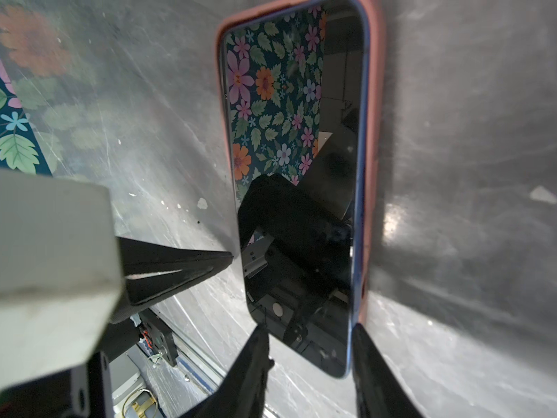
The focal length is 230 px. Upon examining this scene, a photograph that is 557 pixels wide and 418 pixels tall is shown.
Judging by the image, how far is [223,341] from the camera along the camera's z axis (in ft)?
0.81

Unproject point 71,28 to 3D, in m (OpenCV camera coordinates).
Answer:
(-0.170, -0.141, 0.214)

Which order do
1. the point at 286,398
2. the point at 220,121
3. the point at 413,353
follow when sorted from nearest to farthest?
the point at 413,353
the point at 220,121
the point at 286,398

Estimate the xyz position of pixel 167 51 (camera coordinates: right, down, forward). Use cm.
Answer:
(-6.3, -8.6, 14.2)

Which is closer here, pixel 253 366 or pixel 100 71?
pixel 253 366

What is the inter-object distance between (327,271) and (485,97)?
0.259 ft

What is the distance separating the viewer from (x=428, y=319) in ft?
0.30

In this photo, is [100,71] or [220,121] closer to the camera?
[220,121]

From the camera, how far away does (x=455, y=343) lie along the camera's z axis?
3.50 inches

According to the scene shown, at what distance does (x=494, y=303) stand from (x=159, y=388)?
25.97 inches

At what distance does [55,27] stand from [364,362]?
346 mm

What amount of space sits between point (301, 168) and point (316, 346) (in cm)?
8.3

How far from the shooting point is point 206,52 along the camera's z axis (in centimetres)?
12.2

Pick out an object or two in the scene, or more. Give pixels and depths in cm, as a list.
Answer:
- phone [294, 126]: 9.6 cm
- pink case [374, 145]: 7.9 cm

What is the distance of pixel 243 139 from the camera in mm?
107

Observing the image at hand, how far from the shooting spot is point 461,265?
7.7cm

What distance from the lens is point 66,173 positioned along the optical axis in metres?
0.42

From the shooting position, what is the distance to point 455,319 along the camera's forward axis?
86mm
